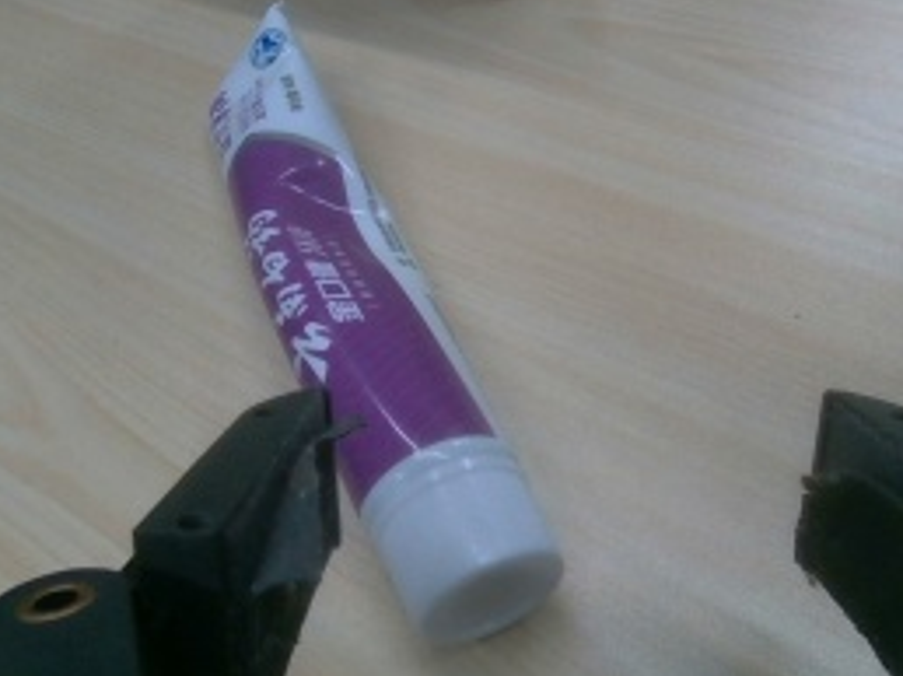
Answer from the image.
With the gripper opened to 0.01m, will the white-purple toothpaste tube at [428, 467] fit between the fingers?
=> No.
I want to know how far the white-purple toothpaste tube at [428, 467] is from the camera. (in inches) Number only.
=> 4.8
